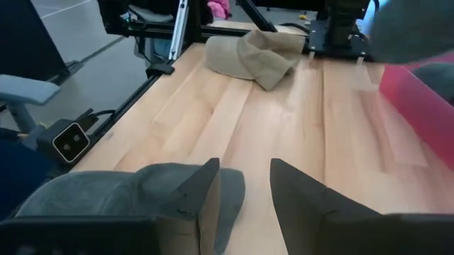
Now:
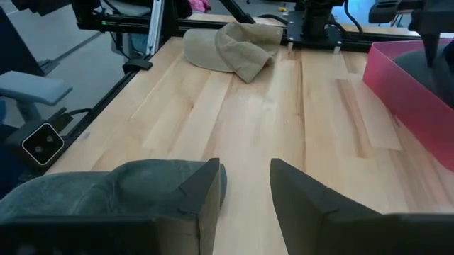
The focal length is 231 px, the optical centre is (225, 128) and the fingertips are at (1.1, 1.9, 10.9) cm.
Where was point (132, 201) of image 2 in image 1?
[152, 202]
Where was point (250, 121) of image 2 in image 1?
[269, 129]
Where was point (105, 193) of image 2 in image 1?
[128, 193]
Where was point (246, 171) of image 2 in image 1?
[264, 178]
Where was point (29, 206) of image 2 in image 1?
[58, 201]
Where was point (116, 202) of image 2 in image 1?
[136, 202]
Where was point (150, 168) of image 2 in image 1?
[171, 172]
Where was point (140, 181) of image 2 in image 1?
[162, 184]
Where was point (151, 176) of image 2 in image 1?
[172, 179]
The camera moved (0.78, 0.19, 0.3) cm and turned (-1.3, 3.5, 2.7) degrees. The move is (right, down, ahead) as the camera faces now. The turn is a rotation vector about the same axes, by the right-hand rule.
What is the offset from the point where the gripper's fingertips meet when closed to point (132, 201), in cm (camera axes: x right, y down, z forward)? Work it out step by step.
Same point in image 1: (152, 202)
Lens distortion: small
Without the rotation = (152, 202) rotated by (1.3, -3.5, -2.7) degrees = (140, 201)
Disparity in x = 140 − 132 = 8 px, too small to triangulate
Estimated depth ≈ 21.3 cm
Right of the camera = (x − centre x) × depth ÷ focal length = (132 − 225) × 21.3 ÷ 231 = -8.6 cm
Down from the camera = (y − centre y) × depth ÷ focal length = (201 − 128) × 21.3 ÷ 231 = 6.7 cm
From the fingertips = (right, down, depth) − fingertips = (-8.6, 6.7, 21.3) − (1.1, 1.9, 10.9) = (-9.7, 4.8, 10.4) cm
Between the fingers? no
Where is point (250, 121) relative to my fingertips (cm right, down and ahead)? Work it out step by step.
Same point in image 1: (269, 129)
Lens distortion: small
Without the rotation = (269, 129) rotated by (1.3, -3.5, -2.7) degrees = (254, 122)
Disparity in x = 254 − 250 = 4 px, too small to triangulate
Estimated depth ≈ 36.4 cm
Right of the camera ≈ 3.8 cm
Down from the camera ≈ -1.2 cm
From the fingertips = (right, down, depth) − fingertips = (3.8, -1.2, 36.4) − (1.1, 1.9, 10.9) = (2.7, -3.1, 25.5) cm
Between the fingers? no
